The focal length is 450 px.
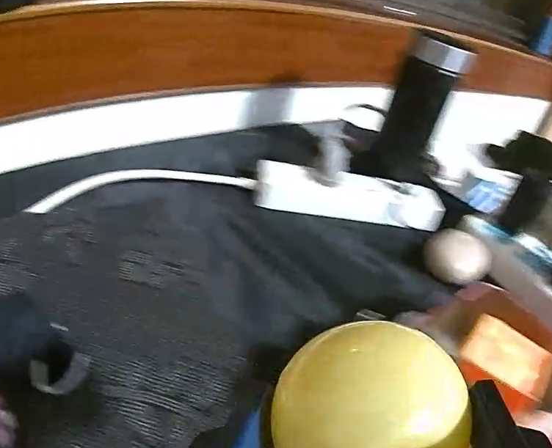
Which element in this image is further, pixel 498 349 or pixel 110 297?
pixel 110 297

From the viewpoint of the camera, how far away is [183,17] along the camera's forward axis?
1.438 ft

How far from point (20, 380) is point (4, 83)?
27.6 cm

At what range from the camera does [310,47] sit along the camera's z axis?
0.559 metres

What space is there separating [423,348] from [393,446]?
0.025 meters

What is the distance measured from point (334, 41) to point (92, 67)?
0.318 meters

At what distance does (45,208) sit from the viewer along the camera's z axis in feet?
1.219

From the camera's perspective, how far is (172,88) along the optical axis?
488 mm

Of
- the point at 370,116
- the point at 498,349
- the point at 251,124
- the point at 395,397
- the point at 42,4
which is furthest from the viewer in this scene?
the point at 370,116

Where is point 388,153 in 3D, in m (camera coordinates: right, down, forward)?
(0.120, -0.078, 0.478)

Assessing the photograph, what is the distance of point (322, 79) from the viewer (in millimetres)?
608

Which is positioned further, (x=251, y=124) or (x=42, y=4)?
(x=251, y=124)

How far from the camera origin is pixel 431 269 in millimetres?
400

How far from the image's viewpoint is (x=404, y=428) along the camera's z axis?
86 mm

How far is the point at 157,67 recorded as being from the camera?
45.9cm

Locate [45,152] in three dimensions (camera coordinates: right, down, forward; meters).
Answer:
(-0.247, -0.079, 0.434)

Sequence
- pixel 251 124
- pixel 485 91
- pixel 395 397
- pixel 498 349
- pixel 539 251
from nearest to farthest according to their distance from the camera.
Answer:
pixel 395 397, pixel 498 349, pixel 539 251, pixel 251 124, pixel 485 91

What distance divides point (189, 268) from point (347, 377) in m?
0.271

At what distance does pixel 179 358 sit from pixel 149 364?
0.021m

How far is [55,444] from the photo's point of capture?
0.215m

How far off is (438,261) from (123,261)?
27.4 cm

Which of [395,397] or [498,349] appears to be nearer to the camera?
[395,397]

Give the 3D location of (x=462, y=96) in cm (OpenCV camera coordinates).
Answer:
(36.1, -26.4, 82.6)
